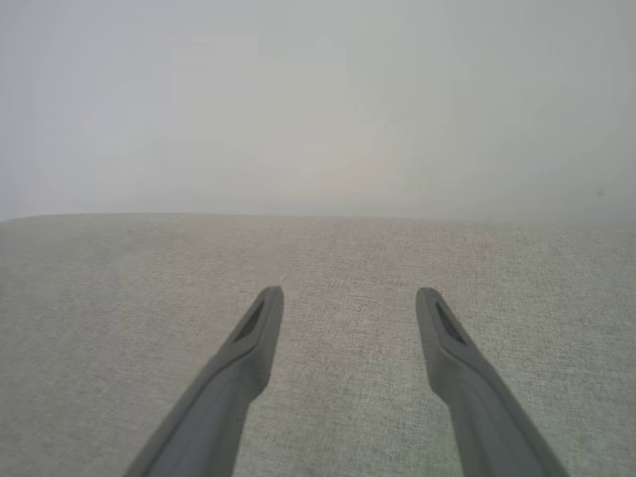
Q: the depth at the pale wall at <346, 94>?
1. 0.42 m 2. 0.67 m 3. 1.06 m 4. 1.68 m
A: 1
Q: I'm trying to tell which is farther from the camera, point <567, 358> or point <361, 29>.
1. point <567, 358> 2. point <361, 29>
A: 2
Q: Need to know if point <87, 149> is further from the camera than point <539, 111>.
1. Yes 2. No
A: 1
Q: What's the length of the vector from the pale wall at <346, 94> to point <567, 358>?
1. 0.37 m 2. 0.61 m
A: 1
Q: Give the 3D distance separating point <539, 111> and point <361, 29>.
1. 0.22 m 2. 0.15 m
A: 1
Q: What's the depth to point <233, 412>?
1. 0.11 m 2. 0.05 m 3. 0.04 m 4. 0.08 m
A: 4
